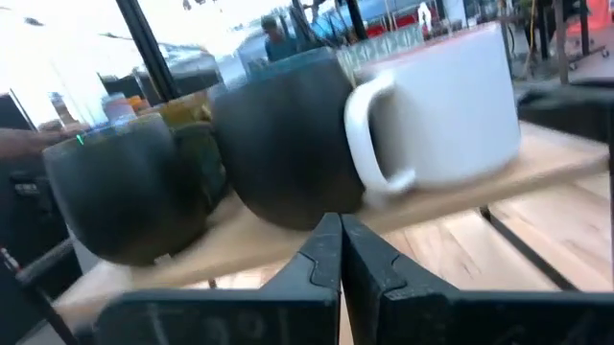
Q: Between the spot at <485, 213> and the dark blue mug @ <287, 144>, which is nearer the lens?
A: The dark blue mug @ <287, 144>.
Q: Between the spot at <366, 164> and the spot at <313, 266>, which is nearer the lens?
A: The spot at <313, 266>.
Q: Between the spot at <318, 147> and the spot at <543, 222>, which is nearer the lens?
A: The spot at <318, 147>.
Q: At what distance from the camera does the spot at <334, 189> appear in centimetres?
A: 21 cm.
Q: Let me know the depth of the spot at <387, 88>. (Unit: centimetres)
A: 19 cm.
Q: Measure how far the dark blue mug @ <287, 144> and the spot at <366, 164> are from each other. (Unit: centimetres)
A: 5 cm.
